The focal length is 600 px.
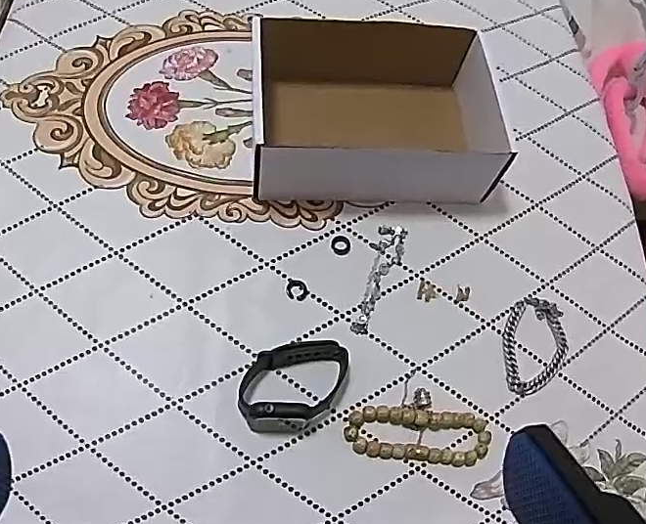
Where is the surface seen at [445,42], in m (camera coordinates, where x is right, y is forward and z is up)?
(0.103, 0.461, 0.178)

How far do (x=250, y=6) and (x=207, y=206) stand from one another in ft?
0.718

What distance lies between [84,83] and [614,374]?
19.43 inches

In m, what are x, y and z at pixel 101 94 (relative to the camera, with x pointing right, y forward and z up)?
(-0.183, 0.464, 0.141)

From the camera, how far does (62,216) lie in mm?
417

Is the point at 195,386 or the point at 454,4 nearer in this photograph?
the point at 195,386

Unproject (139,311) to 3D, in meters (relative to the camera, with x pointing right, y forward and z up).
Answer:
(-0.125, 0.397, -0.034)

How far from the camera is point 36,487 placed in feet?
1.112

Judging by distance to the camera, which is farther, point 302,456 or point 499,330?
point 499,330

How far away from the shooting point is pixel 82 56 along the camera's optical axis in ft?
1.568

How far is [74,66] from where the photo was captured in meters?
0.473

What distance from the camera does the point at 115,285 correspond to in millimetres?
402

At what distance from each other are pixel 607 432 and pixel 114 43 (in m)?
0.521

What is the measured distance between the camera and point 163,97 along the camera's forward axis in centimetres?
47.0

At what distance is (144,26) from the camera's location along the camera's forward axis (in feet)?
1.638

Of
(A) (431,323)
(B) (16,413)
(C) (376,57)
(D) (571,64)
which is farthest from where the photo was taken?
(D) (571,64)

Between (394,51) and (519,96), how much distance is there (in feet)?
0.447

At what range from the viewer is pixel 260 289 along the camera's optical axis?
0.416m

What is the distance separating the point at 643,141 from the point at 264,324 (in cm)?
75.3

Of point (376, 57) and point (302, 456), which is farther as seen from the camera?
point (376, 57)

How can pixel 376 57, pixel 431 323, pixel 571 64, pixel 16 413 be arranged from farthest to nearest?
1. pixel 571 64
2. pixel 376 57
3. pixel 431 323
4. pixel 16 413

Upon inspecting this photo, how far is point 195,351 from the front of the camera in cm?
39.2
